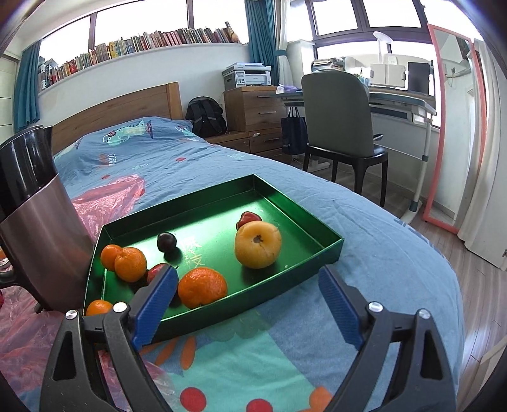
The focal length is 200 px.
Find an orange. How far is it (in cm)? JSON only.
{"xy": [203, 287], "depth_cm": 15.6}
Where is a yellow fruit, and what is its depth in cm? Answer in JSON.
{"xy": [257, 244], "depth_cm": 19.6}
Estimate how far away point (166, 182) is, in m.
0.48
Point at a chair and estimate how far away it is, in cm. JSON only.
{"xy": [342, 120], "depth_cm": 80.6}
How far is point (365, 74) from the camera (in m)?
1.01
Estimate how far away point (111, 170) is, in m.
0.78
